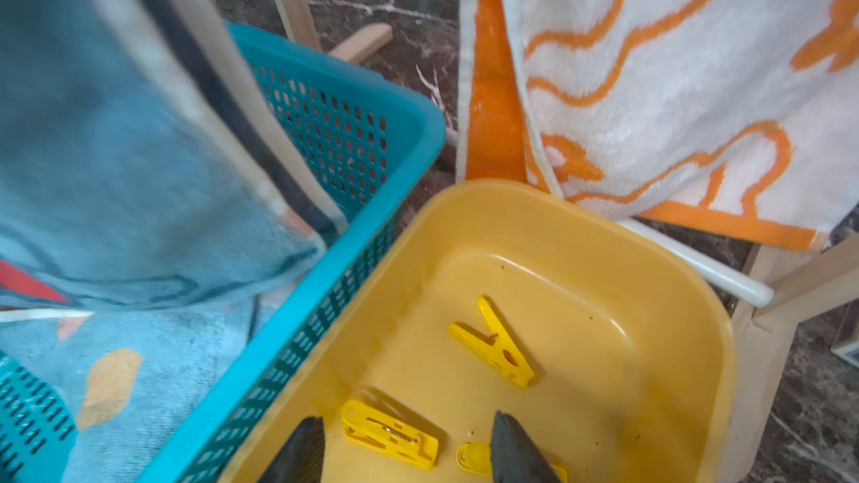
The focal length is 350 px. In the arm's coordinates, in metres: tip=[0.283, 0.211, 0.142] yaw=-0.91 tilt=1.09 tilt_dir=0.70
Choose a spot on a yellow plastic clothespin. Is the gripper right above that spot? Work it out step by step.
Yellow plastic clothespin: at (474, 462)
Where the gripper would land: (421, 468)
Gap right in the image ~ 0.029 m
Gap up in the image ~ 0.003 m
Image right, in the arm's axes = (cos(yaw), sin(yaw)) = (cos(-0.91), sin(-0.91)) = (0.614, -0.790)
Image up, in the arm's axes = (-sin(yaw), cos(yaw)) = (0.790, 0.614)
Move = gap right * image right + gap up * image up = 0.029 * (0.614, -0.790) + 0.003 * (0.790, 0.614) = (0.020, -0.021) m
Goal = tip + move = (0.283, 0.211) + (0.020, -0.021) = (0.303, 0.190) m
Length of the move = sqrt(0.020**2 + (-0.021)**2) = 0.029 m
Lined up (within 0.02 m)? 0.029 >= 0.02, so no
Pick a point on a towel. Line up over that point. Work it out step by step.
Towel: at (681, 73)
Where the gripper would land: (421, 468)
Gap right in the image ~ 0.110 m
Gap up in the image ~ 0.114 m
Image right, in the arm's axes = (cos(yaw), sin(yaw)) = (cos(-0.91), sin(-0.91)) = (0.614, -0.790)
Image up, in the arm's axes = (-sin(yaw), cos(yaw)) = (0.790, 0.614)
Move = gap right * image right + gap up * image up = 0.110 * (0.614, -0.790) + 0.114 * (0.790, 0.614) = (0.158, -0.017) m
Goal = tip + move = (0.283, 0.211) + (0.158, -0.017) = (0.441, 0.194) m
Length of the move = sqrt(0.158**2 + (-0.017)**2) = 0.159 m
Lined up to begin with (within 0.02 m)? 0.159 >= 0.02, so no
